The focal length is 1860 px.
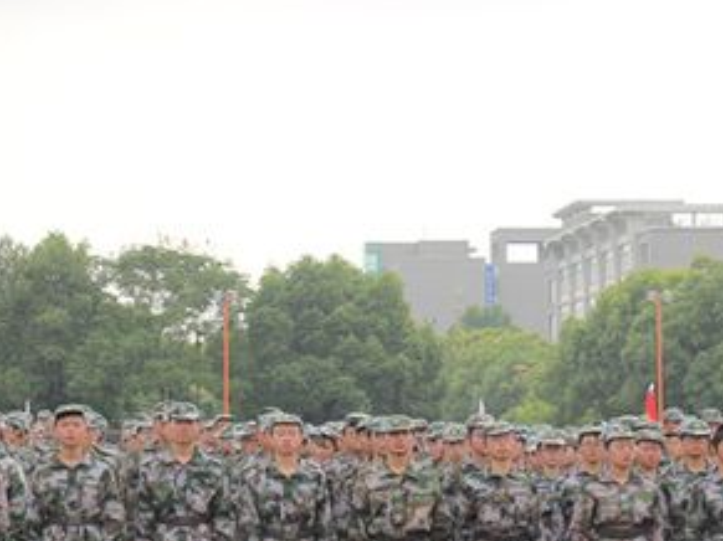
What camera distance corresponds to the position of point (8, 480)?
452 inches

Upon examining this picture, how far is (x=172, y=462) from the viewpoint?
11.5 m

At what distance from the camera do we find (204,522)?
451 inches

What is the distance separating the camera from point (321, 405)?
202 ft

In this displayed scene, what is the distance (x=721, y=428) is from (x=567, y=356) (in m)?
56.5

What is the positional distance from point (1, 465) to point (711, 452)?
4618 mm

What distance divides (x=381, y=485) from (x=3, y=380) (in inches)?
1648

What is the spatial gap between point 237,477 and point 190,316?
1805 inches

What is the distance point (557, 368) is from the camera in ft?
229

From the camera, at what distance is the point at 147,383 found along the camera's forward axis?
52616 millimetres

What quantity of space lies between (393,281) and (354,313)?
8.22ft

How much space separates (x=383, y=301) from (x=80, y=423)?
5278 cm

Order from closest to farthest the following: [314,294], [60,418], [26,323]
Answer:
[60,418], [26,323], [314,294]

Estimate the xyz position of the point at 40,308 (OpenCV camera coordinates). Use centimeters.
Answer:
(-914, 110, 5270)

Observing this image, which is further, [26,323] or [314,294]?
[314,294]

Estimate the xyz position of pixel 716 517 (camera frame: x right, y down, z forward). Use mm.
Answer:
(2244, 1567, 11946)

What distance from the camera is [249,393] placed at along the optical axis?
61376 mm

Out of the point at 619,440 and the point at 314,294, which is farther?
the point at 314,294

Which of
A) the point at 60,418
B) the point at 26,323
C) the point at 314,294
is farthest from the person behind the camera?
the point at 314,294

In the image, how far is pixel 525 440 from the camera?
13.4 metres

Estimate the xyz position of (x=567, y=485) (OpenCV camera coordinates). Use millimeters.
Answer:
(1363, 1426, 12445)

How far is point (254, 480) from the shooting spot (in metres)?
11.6

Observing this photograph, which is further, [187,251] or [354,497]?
[187,251]
